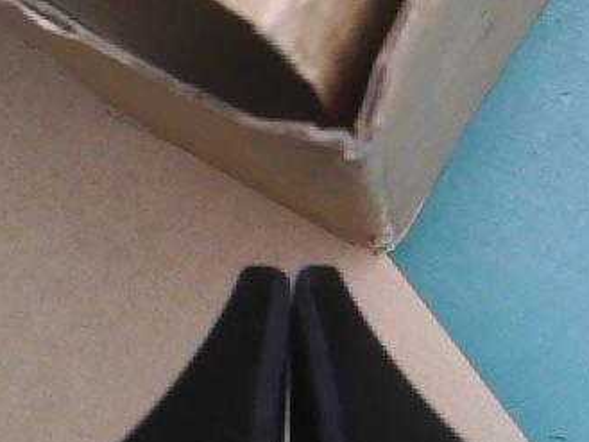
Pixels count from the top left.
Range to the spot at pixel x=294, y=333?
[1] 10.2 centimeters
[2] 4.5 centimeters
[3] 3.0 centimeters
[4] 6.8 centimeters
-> [1] 10.2 centimeters
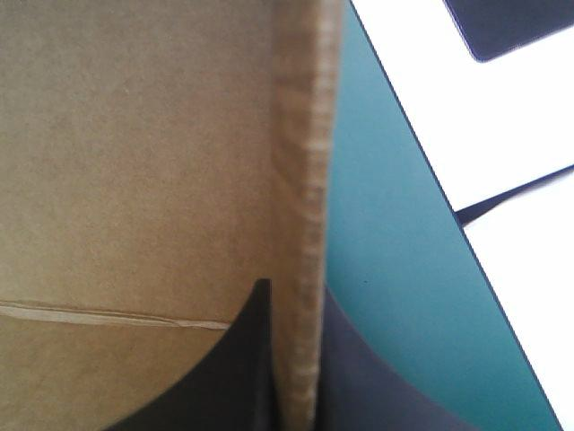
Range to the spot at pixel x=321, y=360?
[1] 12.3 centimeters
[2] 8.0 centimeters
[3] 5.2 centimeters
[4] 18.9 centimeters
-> [2] 8.0 centimeters
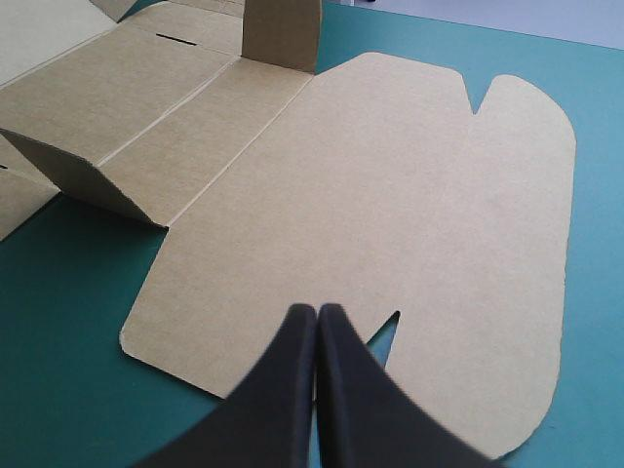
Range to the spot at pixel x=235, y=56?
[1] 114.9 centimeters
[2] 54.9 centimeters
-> [2] 54.9 centimeters
